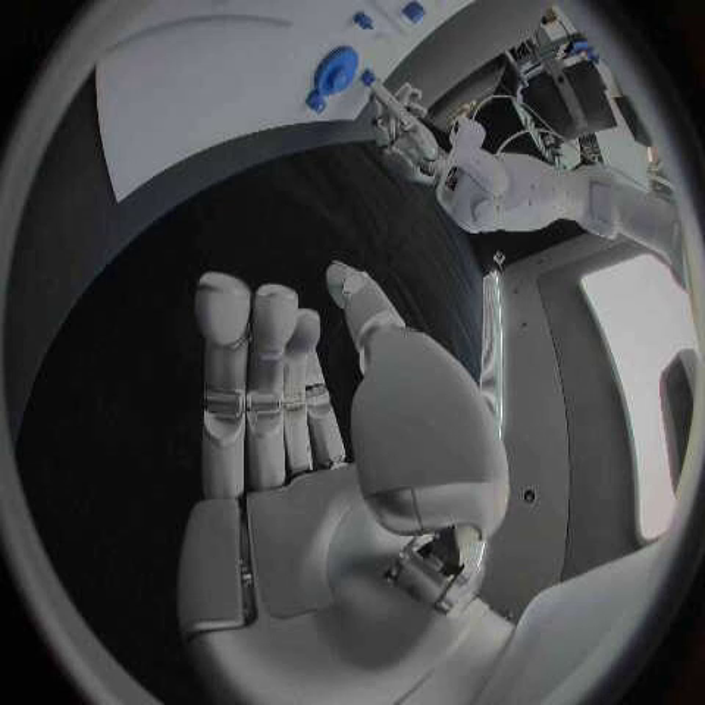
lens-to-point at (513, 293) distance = 6.5 feet
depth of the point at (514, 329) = 5.7 feet
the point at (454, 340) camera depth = 4.9 feet
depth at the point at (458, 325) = 5.2 feet
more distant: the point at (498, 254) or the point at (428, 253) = the point at (498, 254)
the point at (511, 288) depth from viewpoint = 6.7 feet
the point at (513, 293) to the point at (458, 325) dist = 4.2 feet
